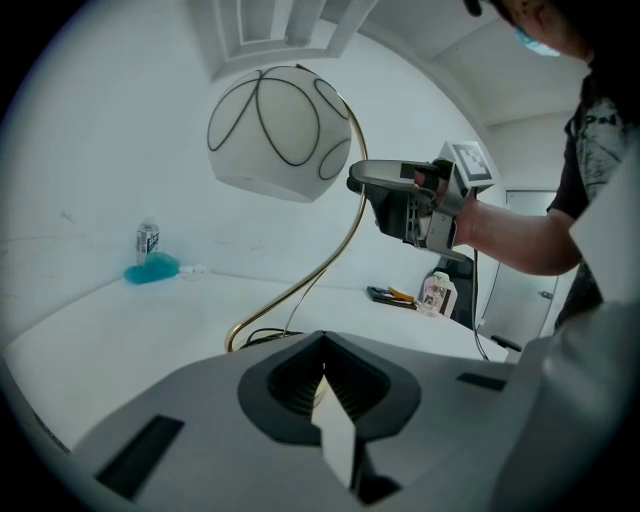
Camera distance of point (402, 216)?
That's 0.207 meters.
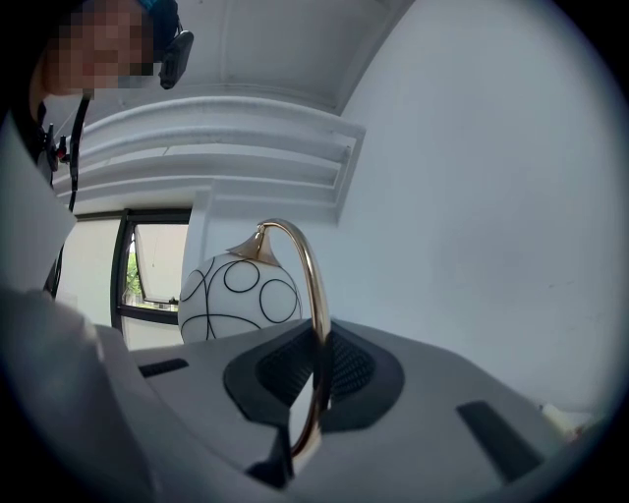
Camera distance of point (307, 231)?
That's 1.033 meters.
